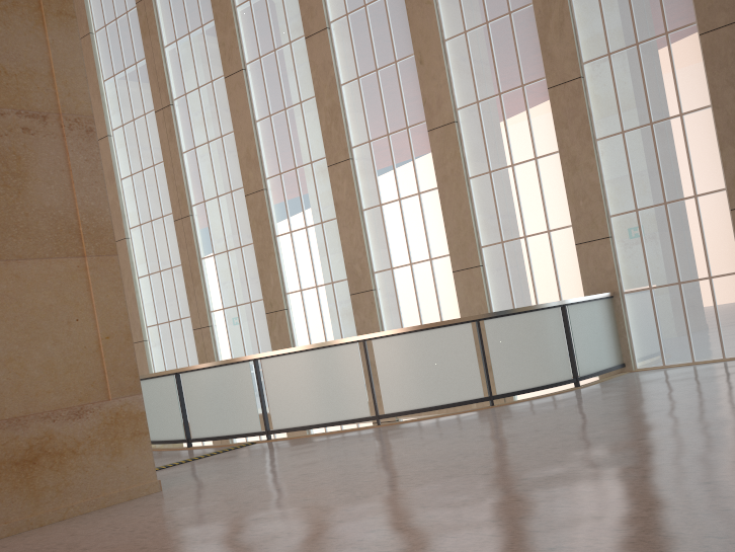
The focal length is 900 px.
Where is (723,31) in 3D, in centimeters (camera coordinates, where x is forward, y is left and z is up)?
(1801, -687, 469)

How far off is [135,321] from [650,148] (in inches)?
707

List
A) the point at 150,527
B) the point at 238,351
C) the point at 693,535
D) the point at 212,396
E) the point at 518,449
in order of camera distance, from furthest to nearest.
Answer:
the point at 238,351
the point at 212,396
the point at 518,449
the point at 150,527
the point at 693,535

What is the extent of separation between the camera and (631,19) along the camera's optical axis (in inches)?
759

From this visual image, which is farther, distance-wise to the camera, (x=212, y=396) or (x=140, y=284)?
(x=140, y=284)

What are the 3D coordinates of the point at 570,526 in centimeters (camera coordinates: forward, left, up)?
(672, -154, -189)

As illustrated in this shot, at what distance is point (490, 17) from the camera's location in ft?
69.9

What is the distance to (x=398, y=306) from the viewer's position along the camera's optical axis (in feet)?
76.4

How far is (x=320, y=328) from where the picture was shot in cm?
2503

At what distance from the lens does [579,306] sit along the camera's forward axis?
18.3 m

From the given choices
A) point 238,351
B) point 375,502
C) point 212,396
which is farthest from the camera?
point 238,351

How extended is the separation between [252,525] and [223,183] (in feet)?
63.0

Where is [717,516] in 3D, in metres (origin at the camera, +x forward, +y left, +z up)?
(6.32, -2.47, -1.70)

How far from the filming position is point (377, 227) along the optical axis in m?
23.6

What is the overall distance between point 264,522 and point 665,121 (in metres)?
13.5

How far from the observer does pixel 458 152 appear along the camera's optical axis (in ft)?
71.6

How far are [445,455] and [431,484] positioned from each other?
2067mm

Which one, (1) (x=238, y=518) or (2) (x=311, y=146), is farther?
(2) (x=311, y=146)

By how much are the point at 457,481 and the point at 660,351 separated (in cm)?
1103

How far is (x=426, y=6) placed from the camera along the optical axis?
22.2 metres

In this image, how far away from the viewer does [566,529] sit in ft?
21.8

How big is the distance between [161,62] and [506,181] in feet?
41.9

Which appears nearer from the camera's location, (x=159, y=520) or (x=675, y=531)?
(x=675, y=531)
